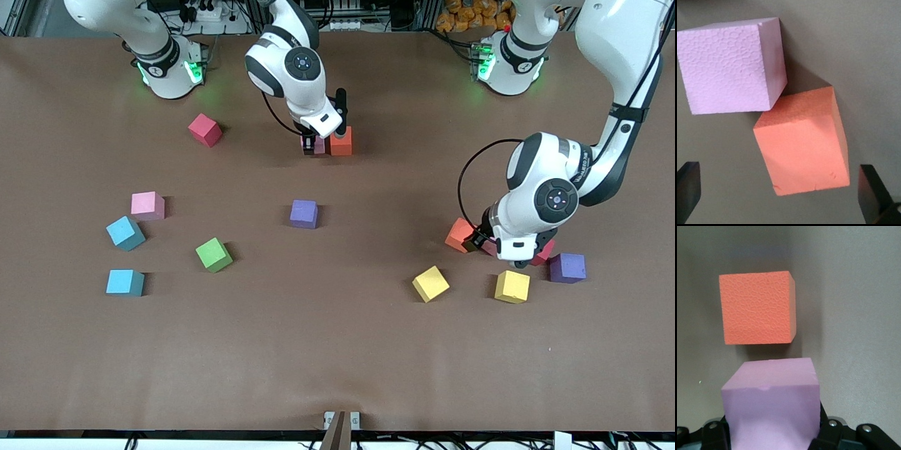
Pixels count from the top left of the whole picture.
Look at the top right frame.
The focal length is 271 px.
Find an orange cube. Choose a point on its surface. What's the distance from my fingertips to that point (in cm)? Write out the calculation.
Where the fingertips would meet: at (779, 178), depth ≈ 16.4 cm
Orange cube: at (804, 140), depth ≈ 19.4 cm
Forward = object depth - fingertip depth = 19.4 - 16.4 = 3.0 cm
Right of the fingertips ≈ 1.6 cm
Down from the fingertips ≈ -1.6 cm
Straight-line distance = √(forward² + right² + down²) = √(3.0² + 1.6² + (-1.6)²) = 3.8 cm
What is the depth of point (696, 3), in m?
0.24
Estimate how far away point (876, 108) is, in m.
0.24
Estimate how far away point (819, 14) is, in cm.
22.5
